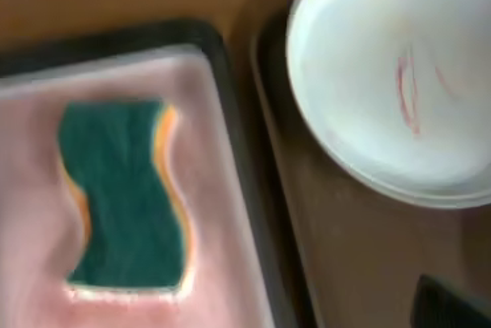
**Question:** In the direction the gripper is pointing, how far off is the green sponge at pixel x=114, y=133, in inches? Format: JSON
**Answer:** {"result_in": 6.6}

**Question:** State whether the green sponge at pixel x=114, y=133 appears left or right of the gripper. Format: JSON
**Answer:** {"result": "left"}

